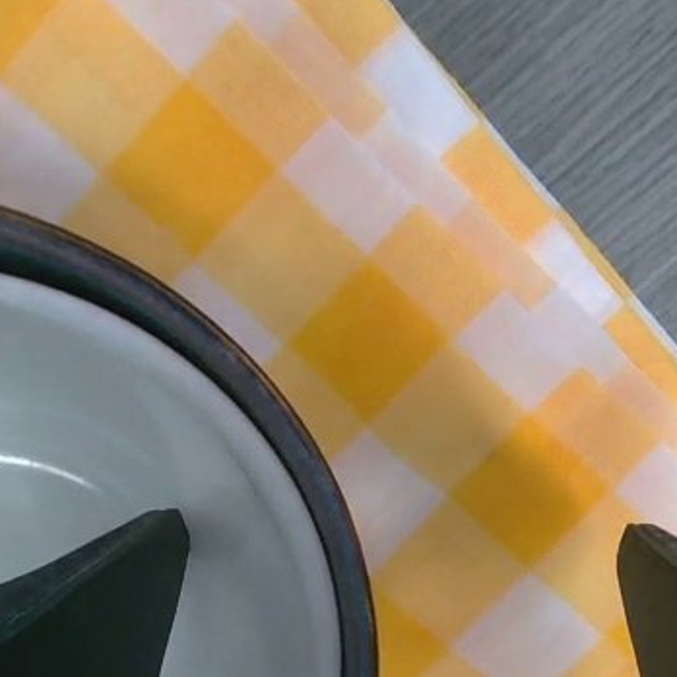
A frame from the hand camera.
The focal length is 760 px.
The horizontal offset in the image from the tool tip to the orange-and-white checked cloth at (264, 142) is 0.028 metres left.
The approach depth from the fingertips to the orange-and-white checked cloth is about 0.068 metres.
